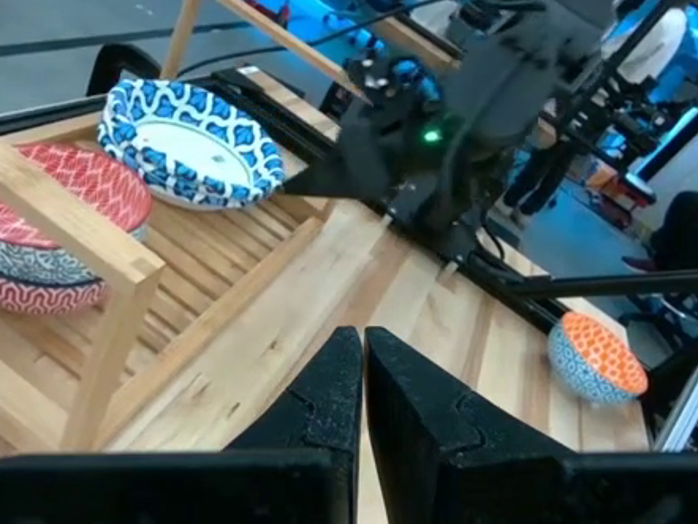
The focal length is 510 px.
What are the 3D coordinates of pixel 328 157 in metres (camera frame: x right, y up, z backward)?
(-0.018, 0.089, -0.436)

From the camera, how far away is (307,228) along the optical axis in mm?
590

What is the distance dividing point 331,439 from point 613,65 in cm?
275.4

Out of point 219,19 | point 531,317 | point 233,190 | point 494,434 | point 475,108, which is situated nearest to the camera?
point 494,434

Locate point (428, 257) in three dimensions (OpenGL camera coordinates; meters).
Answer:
(0.109, 0.007, -0.722)

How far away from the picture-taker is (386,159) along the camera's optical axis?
39.9 centimetres

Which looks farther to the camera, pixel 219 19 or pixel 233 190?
pixel 219 19

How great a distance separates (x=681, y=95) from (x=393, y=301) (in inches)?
80.97

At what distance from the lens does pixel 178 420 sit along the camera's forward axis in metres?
0.349

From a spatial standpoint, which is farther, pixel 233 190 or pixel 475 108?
pixel 233 190

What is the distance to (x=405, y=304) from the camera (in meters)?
0.606

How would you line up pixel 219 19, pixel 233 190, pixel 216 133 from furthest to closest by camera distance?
pixel 219 19
pixel 216 133
pixel 233 190

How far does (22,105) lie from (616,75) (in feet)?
8.497

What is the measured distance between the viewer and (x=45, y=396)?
31.2 cm

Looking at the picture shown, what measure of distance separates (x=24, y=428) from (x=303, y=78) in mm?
3370

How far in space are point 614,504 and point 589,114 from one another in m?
2.659

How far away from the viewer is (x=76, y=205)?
0.206 m

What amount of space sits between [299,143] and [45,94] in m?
1.857

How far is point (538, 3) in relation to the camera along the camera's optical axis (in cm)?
41.0

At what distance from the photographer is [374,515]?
378mm

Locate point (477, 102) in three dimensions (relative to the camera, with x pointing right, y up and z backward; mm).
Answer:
(86, 108, -352)

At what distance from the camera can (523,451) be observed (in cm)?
5.9

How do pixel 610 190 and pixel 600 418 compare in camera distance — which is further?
pixel 610 190
